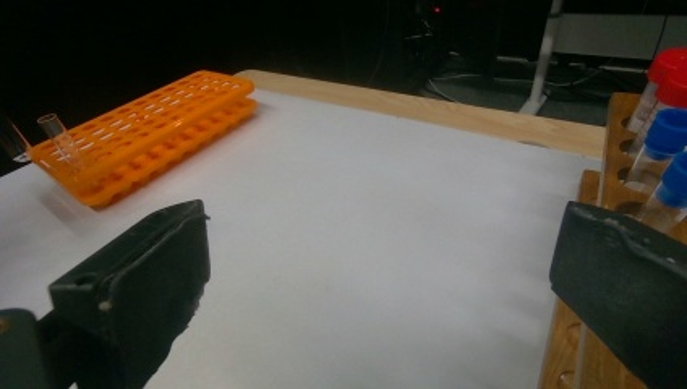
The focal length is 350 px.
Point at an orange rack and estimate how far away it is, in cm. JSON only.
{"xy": [146, 135], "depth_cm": 39.0}
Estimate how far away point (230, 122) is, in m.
0.45
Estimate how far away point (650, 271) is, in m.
0.06
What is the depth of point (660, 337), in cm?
6.2
